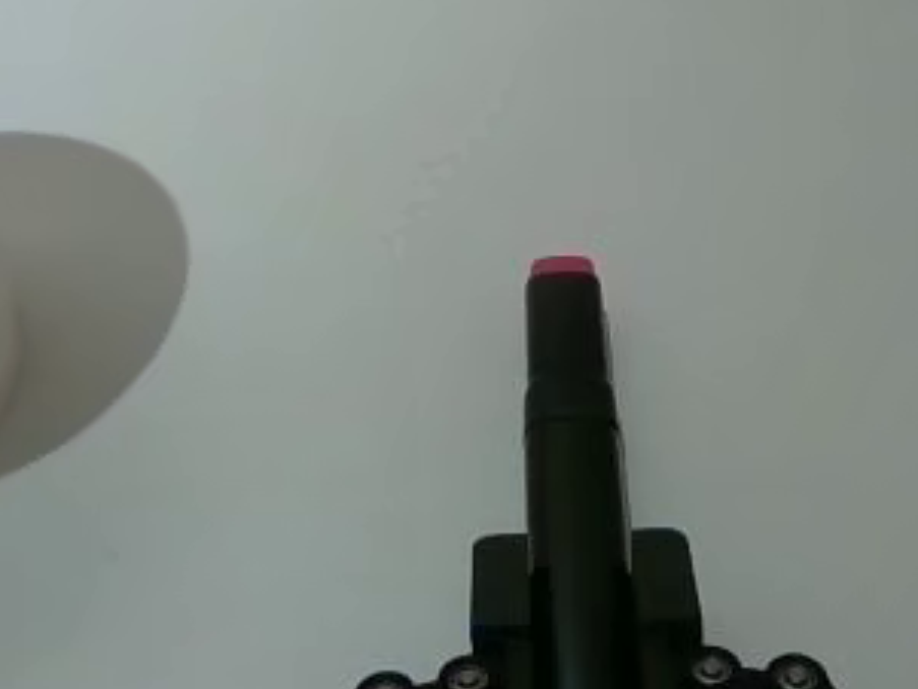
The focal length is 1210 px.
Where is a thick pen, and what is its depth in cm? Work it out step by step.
Pixel: (574, 461)
Endpoints: (529, 537), (626, 531)
Size in pixels = √((626 - 529)² + (537 - 531)²) = 97 px
Actual size ≈ 1.3 cm
Depth = focal length · actual size / size in pixels = 1210 · 1.3 / 97 = 16.2 cm
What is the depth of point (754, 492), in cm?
21.8
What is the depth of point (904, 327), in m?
0.241
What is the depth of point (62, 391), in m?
0.222
